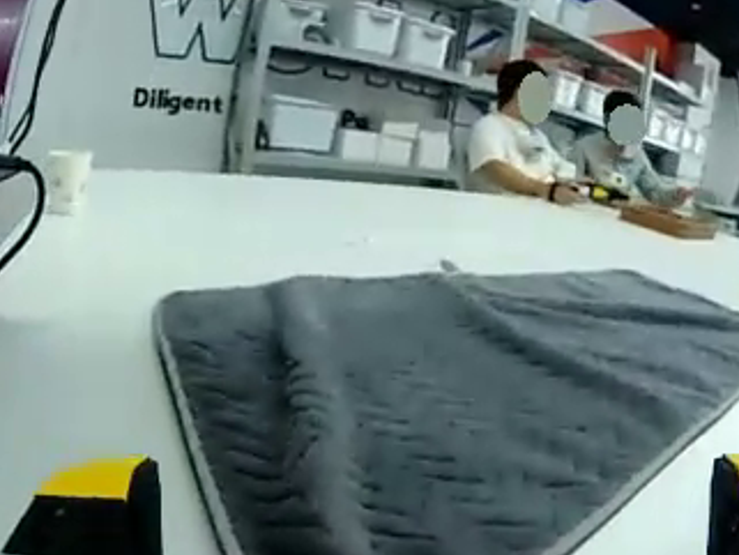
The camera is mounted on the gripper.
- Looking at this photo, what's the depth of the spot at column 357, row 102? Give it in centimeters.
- about 298.9 cm
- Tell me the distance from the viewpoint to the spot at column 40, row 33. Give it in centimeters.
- about 187.8 cm
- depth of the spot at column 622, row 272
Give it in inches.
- about 28.1 in
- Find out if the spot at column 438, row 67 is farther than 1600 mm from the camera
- yes
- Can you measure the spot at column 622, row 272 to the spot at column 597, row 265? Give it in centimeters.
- about 4.6 cm
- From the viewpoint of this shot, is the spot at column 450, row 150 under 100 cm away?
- no
